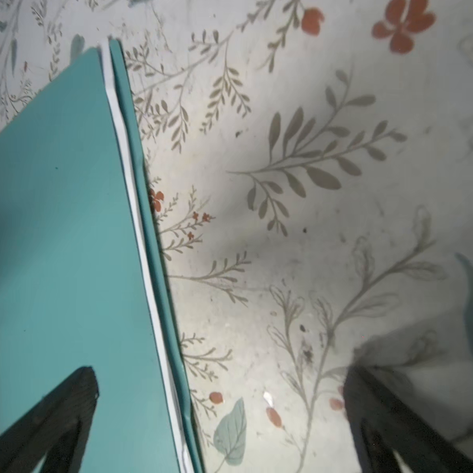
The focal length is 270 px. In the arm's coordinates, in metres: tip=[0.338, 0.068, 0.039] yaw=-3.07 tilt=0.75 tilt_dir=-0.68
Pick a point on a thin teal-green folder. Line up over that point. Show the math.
Thin teal-green folder: at (67, 312)
Going straight down, the gripper lands at: (254, 352)
Offset right in the picture ≈ -0.150 m
Offset up in the picture ≈ -0.004 m
Picture right, in the arm's axes = (cos(yaw), sin(yaw)) = (cos(-3.07), sin(-3.07)) = (-0.997, -0.072)
Picture up, in the arm's axes = (-sin(yaw), cos(yaw)) = (0.072, -0.997)
Move = offset right × picture right + offset up × picture up = -0.150 × (-0.997, -0.072) + (-0.004) × (0.072, -0.997) = (0.149, 0.015) m
New position = tip + move = (0.338, 0.068) + (0.149, 0.015) = (0.487, 0.083) m
Length of the move = √(0.149² + 0.015²) = 0.150 m
Lined up to begin with (within 0.02 m)? 0.150 ≥ 0.02, so no
